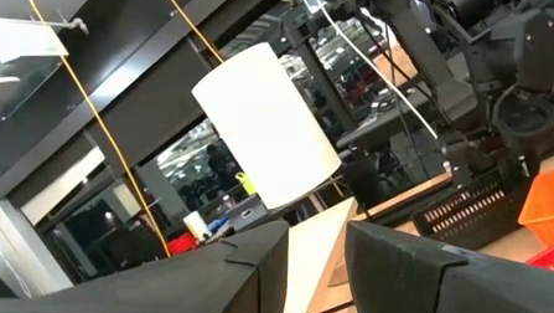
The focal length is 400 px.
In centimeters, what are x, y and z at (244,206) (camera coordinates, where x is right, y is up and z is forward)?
(-18.9, -29.7, 236.0)

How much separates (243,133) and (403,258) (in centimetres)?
59.8

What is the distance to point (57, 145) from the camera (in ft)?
11.79

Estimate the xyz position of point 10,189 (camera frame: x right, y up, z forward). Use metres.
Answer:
(-2.544, -0.316, 3.814)

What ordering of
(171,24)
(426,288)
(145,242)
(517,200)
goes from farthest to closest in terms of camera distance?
(171,24) > (145,242) > (517,200) > (426,288)

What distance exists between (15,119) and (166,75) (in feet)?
5.34

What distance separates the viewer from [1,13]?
301.3 cm

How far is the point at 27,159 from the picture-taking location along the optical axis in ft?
12.13

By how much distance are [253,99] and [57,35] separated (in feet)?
10.97

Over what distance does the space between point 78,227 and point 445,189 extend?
3.73m

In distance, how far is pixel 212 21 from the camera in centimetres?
301.5

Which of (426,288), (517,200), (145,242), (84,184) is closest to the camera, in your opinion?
(426,288)

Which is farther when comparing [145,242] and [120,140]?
[120,140]

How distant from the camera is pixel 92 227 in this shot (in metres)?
3.68

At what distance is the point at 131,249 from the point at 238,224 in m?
0.92

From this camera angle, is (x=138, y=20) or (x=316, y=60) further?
(x=138, y=20)

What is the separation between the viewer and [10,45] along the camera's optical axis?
295.3 cm

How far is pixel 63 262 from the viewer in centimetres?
383.0

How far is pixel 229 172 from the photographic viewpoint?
11.201 feet

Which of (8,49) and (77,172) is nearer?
(8,49)

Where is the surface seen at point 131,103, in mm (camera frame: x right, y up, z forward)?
(-1192, 431, 3323)

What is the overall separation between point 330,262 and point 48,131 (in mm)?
3845

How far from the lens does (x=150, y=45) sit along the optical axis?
315.6 centimetres
